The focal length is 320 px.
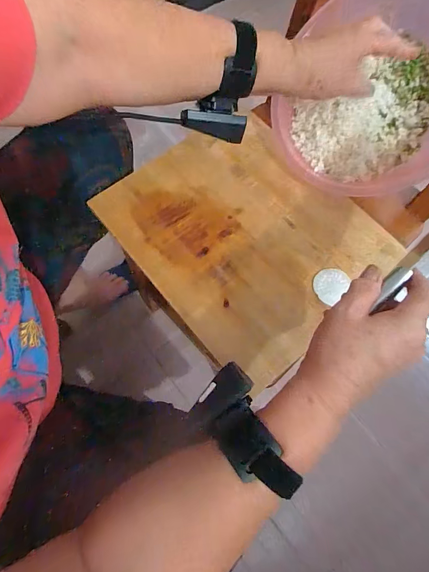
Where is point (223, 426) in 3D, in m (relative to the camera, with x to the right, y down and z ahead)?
(0.007, 0.111, 0.254)

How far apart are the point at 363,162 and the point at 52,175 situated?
18.37 inches

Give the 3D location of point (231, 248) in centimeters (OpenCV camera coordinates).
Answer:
(2.4, -5.2, 44.6)

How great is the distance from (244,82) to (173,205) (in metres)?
0.19

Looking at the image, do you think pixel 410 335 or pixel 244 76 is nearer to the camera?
pixel 410 335

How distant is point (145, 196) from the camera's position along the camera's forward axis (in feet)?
1.55

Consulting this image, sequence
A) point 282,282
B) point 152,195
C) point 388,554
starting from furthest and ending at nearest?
point 388,554
point 152,195
point 282,282

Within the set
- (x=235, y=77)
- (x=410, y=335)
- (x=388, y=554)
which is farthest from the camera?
(x=388, y=554)

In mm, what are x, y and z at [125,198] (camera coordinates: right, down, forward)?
(-130, -127, 471)

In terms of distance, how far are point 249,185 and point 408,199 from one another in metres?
0.25

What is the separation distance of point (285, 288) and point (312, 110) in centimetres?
27.7

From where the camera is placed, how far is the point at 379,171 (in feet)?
1.62

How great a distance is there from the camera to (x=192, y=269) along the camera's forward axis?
433 mm

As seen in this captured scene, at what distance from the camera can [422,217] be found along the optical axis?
0.48 meters

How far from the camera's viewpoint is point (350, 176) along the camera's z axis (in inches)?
19.23

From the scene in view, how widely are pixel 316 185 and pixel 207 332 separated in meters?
0.27

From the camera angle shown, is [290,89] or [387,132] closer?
[290,89]

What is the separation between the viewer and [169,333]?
85.8 cm

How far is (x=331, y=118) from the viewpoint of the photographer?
0.46 metres

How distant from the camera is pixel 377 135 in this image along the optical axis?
47.0cm

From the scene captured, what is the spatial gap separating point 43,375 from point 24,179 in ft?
0.99

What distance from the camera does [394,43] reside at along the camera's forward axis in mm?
364

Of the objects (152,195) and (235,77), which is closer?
(235,77)
